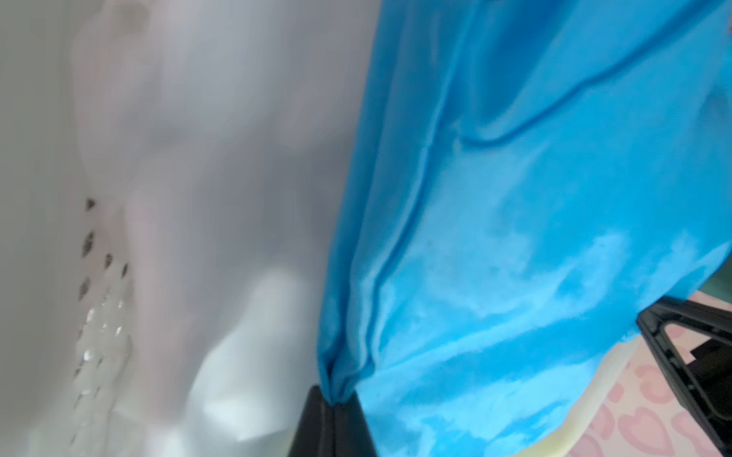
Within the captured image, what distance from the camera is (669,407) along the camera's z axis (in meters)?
0.657

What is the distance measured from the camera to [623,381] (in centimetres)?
70.1

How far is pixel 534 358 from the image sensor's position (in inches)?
6.03

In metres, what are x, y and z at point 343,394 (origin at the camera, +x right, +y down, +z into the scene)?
(-0.006, 0.041, 0.087)

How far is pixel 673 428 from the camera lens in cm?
65.3

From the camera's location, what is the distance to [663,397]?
663mm

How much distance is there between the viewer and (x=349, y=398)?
0.086 metres

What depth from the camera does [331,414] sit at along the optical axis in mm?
81

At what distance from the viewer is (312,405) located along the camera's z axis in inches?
3.26

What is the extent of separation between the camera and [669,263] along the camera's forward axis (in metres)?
0.170
